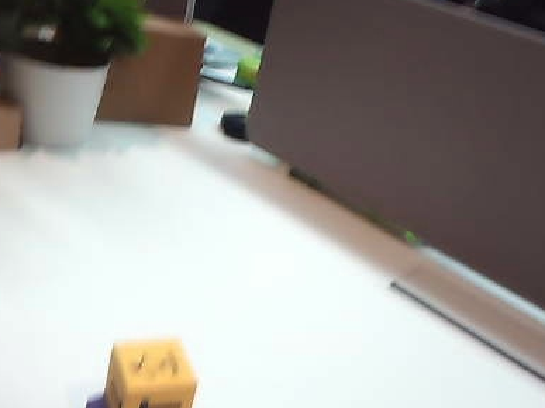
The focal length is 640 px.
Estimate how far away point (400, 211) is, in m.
0.953
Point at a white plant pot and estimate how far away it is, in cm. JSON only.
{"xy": [57, 96], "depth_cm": 91.5}
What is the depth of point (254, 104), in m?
1.107
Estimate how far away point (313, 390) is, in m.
0.622
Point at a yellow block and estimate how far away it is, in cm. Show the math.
Pixel: (151, 384)
Opposite edges: (106, 391), (194, 386)
Size in the image = √((194 - 106)² + (391 - 386)²) = 88 px
Actual size ≈ 6.6 cm
Depth = focal length · actual size / size in the image = 640 · 6.6 / 88 = 48.0 cm
